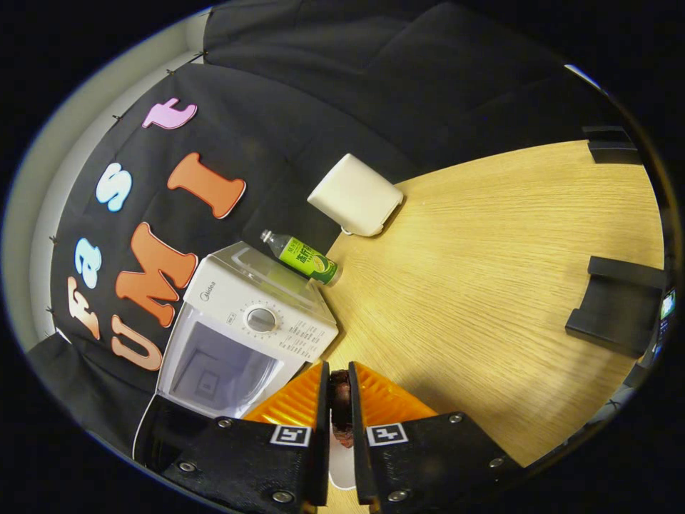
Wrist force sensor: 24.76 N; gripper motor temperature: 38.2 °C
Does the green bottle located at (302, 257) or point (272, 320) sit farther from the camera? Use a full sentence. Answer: Ranking the green bottle located at (302, 257) and point (272, 320) by depth, the farther comes out as the green bottle located at (302, 257).
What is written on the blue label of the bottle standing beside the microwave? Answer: The label on the bottle beside the microwave is green, not blue.
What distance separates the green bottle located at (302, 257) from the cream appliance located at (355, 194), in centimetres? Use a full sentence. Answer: Between the green bottle located at (302, 257) and the cream appliance located at (355, 194), the distance is 18.5 centimeters.
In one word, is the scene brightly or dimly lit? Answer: Brightly
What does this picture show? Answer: A wide-angle view from above a robot gripper shows a wooden table with a white microwave, a bottle with a green label and a white container-like object, in front of a black cloth with colourful letters.
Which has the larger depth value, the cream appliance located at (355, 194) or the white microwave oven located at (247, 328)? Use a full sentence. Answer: Out of the cream appliance located at (355, 194) and the white microwave oven located at (247, 328), the one further from the camera is the cream appliance.
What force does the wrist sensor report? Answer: The wrist sensor reports a force of 24.76 N.
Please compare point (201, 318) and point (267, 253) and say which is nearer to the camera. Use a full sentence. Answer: The nearer to the camera, of point (201, 318) and point (267, 253), is point (201, 318).
